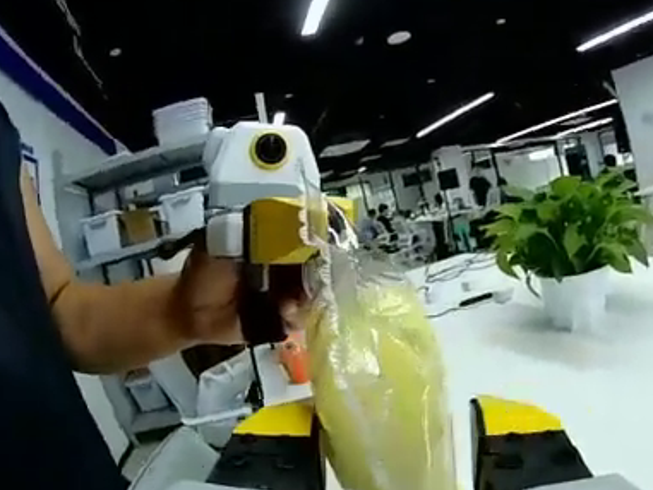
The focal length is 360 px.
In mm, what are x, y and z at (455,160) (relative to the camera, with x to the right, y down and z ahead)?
(2086, -1416, 5571)

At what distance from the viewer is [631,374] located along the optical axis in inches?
15.05

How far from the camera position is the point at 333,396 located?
0.093 metres

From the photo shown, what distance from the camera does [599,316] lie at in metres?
0.579

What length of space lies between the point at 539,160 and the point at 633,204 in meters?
5.406

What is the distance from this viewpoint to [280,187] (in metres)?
0.238

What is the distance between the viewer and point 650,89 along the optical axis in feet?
10.786

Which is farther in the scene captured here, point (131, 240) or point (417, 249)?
point (417, 249)

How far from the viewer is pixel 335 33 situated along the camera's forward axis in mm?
2930

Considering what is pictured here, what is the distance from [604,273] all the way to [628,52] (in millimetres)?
5351

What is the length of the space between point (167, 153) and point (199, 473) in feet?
7.005

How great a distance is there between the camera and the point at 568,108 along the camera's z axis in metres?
4.502

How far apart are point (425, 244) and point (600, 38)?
12.911 ft

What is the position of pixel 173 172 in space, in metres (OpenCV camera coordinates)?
(-1.225, -0.557, 2.645)

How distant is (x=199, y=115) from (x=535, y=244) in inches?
90.81

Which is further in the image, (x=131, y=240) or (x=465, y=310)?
(x=131, y=240)

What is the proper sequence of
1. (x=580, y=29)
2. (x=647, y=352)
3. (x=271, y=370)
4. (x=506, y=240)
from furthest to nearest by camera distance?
(x=580, y=29), (x=271, y=370), (x=506, y=240), (x=647, y=352)

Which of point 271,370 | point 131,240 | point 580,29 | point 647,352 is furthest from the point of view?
point 580,29

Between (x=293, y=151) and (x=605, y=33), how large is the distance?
4467 mm

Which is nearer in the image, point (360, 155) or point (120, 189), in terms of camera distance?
point (120, 189)

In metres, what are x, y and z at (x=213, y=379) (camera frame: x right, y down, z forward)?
(-0.420, 0.471, 1.188)

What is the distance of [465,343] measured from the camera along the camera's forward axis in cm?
75.8

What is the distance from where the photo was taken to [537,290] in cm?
91.7
